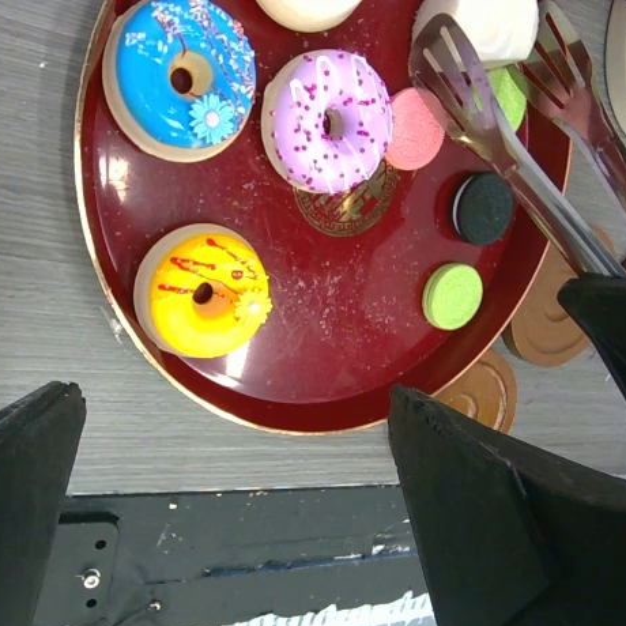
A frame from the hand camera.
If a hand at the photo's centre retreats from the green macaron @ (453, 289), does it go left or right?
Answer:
left
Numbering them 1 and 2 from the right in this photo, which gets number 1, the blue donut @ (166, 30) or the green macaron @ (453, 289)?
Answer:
the green macaron
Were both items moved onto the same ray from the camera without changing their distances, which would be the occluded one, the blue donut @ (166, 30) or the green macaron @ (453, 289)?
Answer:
the green macaron
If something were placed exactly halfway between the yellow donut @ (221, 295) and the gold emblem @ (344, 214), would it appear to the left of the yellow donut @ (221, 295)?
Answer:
no
